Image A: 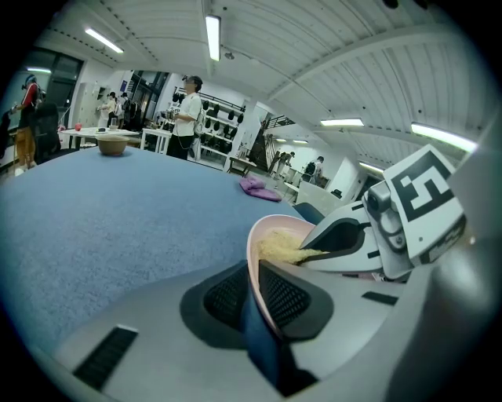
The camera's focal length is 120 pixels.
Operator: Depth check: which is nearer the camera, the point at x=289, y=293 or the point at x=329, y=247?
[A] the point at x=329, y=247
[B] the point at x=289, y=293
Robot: [B]
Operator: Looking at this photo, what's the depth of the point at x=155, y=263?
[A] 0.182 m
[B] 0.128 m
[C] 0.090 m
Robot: [C]
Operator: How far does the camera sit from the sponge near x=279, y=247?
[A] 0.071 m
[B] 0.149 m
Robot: [B]
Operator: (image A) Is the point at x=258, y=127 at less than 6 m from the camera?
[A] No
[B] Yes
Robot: [B]
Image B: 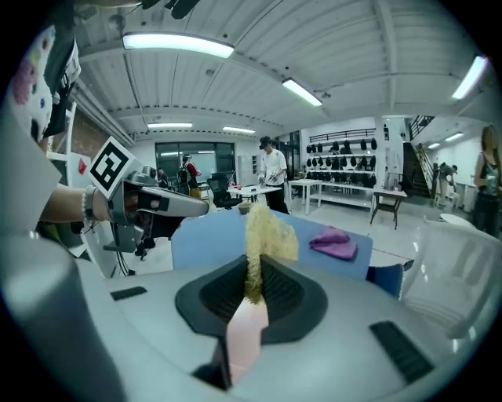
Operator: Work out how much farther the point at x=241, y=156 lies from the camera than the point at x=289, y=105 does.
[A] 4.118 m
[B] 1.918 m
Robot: [B]
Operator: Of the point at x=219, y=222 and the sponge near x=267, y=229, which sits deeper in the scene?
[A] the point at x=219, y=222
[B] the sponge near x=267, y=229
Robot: [A]
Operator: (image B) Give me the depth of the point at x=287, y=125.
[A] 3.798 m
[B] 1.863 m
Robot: [A]
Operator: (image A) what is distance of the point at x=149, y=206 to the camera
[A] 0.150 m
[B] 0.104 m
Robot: [A]
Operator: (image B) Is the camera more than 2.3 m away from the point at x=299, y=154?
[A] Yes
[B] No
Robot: [A]
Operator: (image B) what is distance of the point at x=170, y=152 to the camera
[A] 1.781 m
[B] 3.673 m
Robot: [B]
